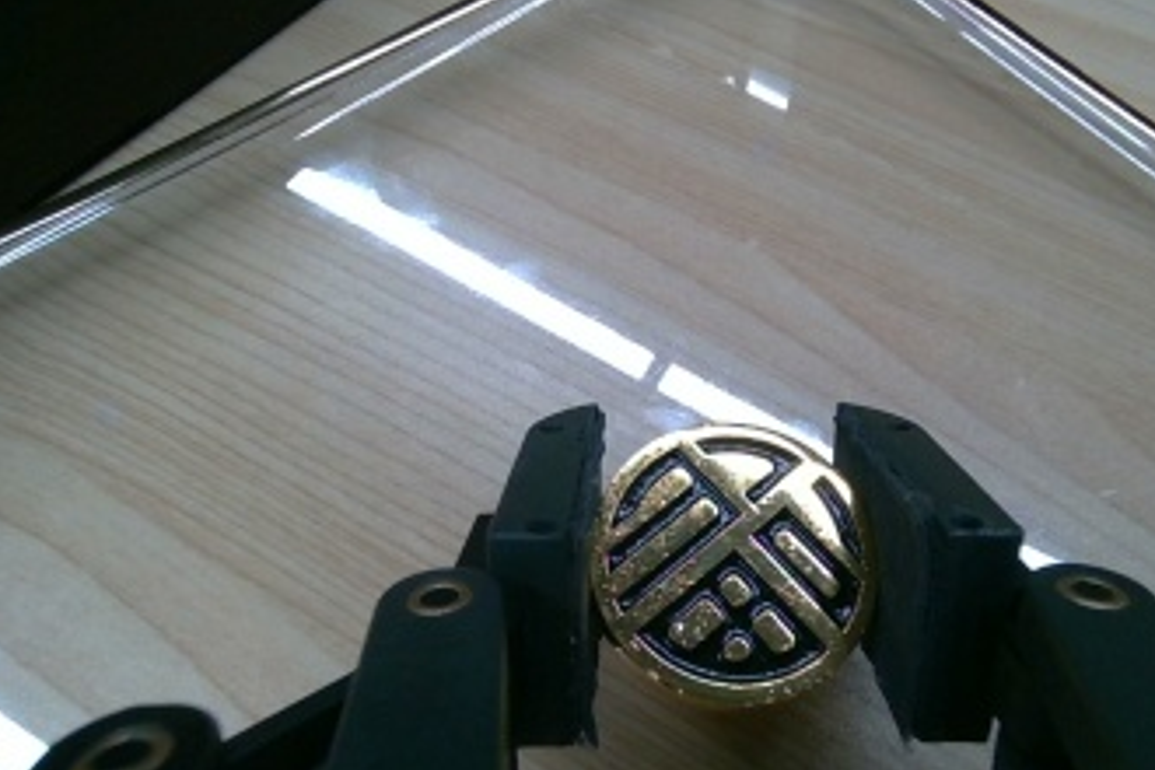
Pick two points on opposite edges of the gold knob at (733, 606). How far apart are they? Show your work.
True size ≈ 2.8 cm
Edge pixels: (733, 428), (733, 705)
Size in pixels = 705 − 428 = 277 px
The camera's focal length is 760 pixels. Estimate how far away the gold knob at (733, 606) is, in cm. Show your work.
Depth = focal length × true size ÷ size in pixels = 760 × 2.8 ÷ 277 = 7.7 cm
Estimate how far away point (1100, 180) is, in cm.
15.5
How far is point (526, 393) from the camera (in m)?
0.131
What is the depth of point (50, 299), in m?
0.139
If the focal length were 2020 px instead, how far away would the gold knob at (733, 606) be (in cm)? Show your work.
Depth = focal length × true size ÷ size in pixels = 2020 × 2.8 ÷ 277 = 20.4 cm
